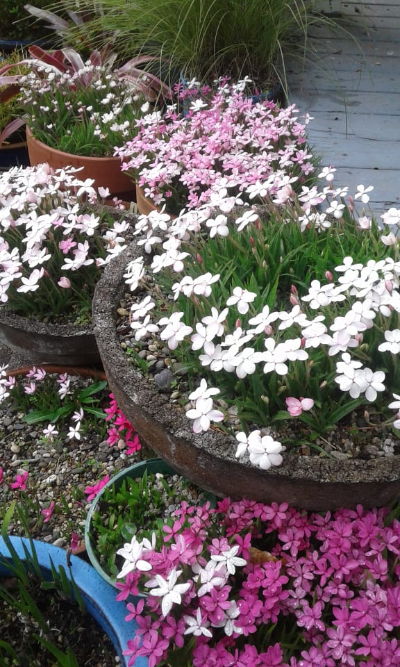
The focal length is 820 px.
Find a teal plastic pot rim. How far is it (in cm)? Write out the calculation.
Pixel: (118, 480)
Edge pixels: (87, 555), (147, 459)
Apparent size = sqrt((147 - 87)**2 + (555 - 459)**2) = 113 px
Actual size ~ 9.5 cm
Depth = focal length * actual size / apparent size = 820 * 9.5 / 113 = 68.9 cm
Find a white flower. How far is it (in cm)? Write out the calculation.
Pixel: (168, 590)
Edge pixels: (163, 615), (172, 570)
Apparent size = sqrt((172 - 163)**2 + (615 - 570)**2) = 46 px
Actual size ~ 2.9 cm
Depth = focal length * actual size / apparent size = 820 * 2.9 / 46 = 51.7 cm
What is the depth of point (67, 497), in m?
0.719
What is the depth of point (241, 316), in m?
0.603
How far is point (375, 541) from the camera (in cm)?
56.7
